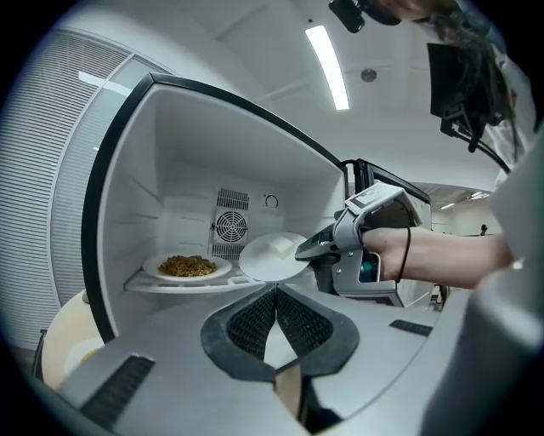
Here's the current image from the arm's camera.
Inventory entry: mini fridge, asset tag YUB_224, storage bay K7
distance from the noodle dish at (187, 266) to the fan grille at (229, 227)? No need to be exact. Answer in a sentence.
The distance separating the noodle dish at (187, 266) and the fan grille at (229, 227) is roughly 16 centimeters.
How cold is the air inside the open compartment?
The photo can't show the air's temperature, so I can't tell.
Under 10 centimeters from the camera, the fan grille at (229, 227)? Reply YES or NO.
NO.
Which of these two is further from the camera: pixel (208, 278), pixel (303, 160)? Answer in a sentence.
Out of pixel (208, 278) and pixel (303, 160), the one further from the camera is pixel (303, 160).
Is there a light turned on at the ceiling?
Yes, there is.
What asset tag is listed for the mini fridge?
The asset tag listed for the mini fridge is YUB_224.
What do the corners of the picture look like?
The corners are dark, as the wide-angle lens leaves a rounded black border.
